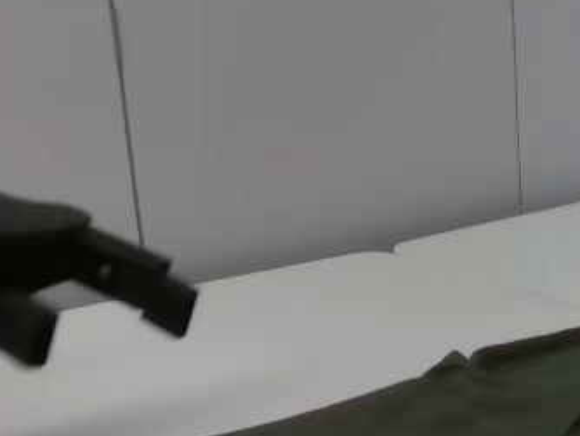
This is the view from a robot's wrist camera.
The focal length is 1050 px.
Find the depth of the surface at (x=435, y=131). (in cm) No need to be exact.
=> Roughly 100 cm.
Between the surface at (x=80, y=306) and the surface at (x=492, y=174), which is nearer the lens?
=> The surface at (x=80, y=306).
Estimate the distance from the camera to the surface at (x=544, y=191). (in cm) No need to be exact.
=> Roughly 107 cm.
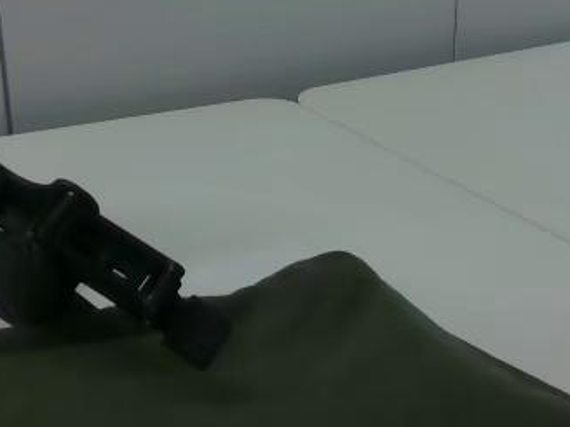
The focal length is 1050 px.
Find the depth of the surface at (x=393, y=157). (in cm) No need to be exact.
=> Roughly 69 cm.
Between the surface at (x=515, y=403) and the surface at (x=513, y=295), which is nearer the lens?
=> The surface at (x=515, y=403).
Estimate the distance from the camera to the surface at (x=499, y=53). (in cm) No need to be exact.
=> Roughly 96 cm.
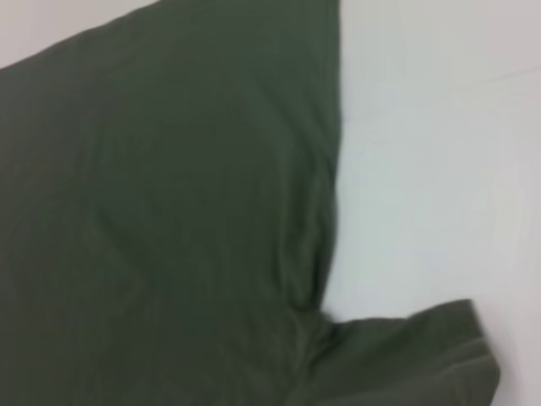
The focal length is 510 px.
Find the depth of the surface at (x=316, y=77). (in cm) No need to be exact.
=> Roughly 44 cm.
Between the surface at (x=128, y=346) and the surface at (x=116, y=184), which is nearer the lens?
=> The surface at (x=128, y=346).
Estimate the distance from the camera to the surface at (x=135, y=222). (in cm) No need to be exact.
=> Roughly 45 cm.
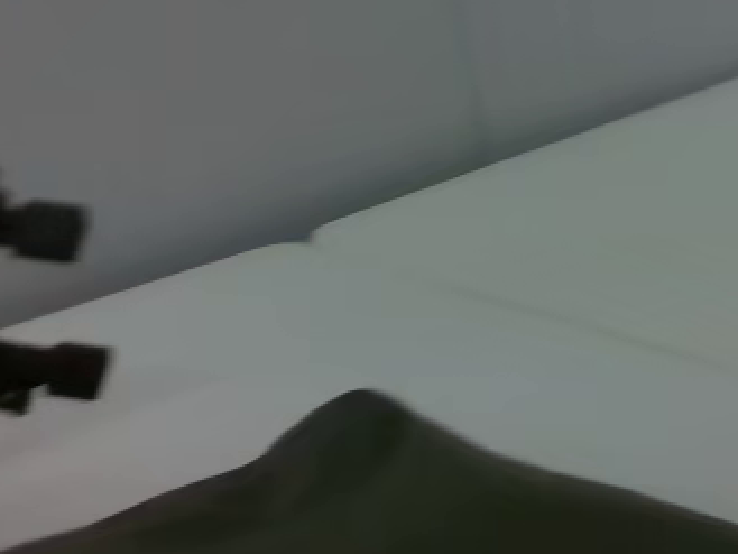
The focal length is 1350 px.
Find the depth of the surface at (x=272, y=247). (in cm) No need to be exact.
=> Roughly 89 cm.
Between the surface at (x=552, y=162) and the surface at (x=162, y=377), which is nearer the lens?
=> The surface at (x=162, y=377).
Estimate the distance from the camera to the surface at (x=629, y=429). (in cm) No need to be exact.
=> Roughly 54 cm.
